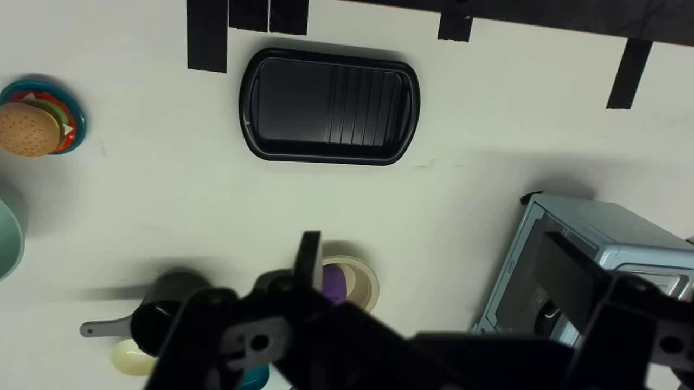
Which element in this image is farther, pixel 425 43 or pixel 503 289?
pixel 503 289

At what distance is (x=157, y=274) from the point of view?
2.128 ft

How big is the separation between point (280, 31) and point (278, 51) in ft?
0.092

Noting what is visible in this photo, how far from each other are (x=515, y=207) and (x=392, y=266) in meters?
0.249

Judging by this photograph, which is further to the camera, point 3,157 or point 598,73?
point 598,73

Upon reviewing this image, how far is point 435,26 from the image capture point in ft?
1.849

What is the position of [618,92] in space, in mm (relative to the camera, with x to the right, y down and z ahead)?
(449, -174, 663)

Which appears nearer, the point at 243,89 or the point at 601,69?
the point at 243,89

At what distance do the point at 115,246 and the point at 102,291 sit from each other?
0.292ft

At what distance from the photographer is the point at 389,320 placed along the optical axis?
78.6 cm

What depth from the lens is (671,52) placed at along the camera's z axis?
649 millimetres

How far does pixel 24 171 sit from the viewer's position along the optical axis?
54.2 cm

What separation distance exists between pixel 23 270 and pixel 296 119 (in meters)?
0.472

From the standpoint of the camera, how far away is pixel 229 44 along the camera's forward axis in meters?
0.524

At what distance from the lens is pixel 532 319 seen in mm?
666

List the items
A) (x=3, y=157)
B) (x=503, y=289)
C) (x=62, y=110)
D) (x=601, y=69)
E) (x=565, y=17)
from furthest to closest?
(x=503, y=289), (x=601, y=69), (x=565, y=17), (x=3, y=157), (x=62, y=110)

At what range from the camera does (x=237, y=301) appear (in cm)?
11.1

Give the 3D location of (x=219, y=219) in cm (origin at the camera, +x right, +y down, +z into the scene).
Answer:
(-20.5, 3.6, 62.9)

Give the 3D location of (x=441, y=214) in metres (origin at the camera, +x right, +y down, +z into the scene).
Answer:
(0.164, 0.031, 0.702)

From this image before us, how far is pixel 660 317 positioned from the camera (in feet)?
0.358

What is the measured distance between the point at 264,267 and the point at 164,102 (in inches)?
12.12

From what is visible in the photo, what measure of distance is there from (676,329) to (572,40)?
0.621 meters

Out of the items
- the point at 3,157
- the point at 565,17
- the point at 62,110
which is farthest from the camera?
the point at 565,17
